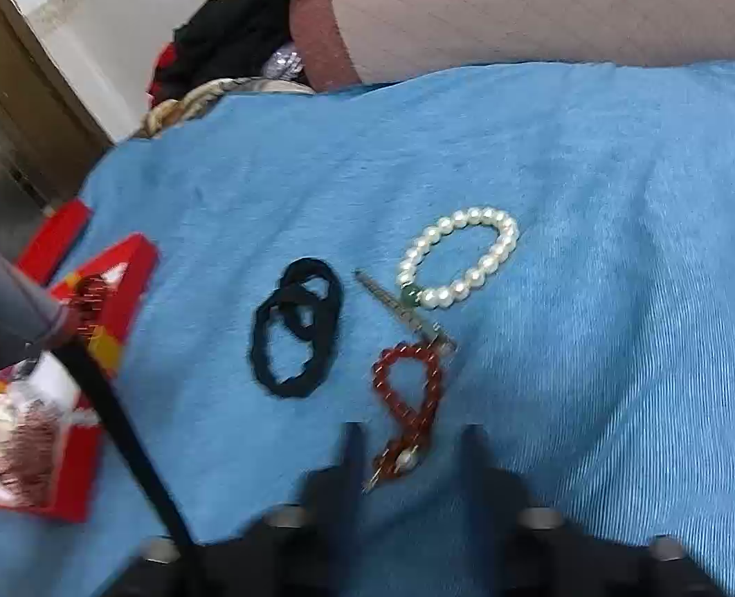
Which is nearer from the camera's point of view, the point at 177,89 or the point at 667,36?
the point at 667,36

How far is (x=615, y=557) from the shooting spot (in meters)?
0.056

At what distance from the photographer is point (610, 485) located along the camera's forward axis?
118 mm

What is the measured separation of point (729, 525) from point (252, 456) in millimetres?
207

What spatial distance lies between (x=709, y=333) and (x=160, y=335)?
1.089 ft

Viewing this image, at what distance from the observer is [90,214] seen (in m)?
0.573

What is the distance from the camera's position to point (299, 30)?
47.3cm

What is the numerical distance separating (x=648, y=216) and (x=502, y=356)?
0.352 ft

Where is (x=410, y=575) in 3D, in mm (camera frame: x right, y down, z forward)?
(14, 101, 131)

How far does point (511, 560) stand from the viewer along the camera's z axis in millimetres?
61

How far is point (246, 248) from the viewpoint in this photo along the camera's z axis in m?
0.311

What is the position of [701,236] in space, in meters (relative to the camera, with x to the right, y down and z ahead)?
(0.158, -0.033, 0.156)

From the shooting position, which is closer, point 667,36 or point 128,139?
point 667,36

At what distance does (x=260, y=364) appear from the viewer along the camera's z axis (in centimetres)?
22.3

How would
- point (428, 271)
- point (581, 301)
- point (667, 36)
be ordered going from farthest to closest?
point (667, 36) > point (428, 271) > point (581, 301)

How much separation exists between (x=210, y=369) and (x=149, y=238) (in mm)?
243

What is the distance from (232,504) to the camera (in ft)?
0.591
